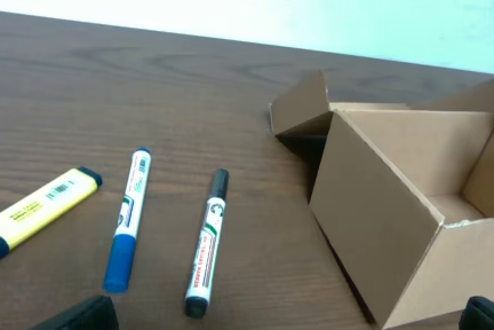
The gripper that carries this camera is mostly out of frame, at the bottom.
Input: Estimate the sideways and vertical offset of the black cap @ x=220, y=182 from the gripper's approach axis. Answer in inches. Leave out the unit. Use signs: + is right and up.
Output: -2.2, -2.7
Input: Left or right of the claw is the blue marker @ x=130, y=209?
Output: left
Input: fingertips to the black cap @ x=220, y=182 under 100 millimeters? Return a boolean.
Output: false
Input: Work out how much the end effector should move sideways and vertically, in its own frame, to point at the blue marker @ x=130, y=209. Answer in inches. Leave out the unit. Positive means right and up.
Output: -4.5, -2.6
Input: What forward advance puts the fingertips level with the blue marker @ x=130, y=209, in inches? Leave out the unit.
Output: 6.7
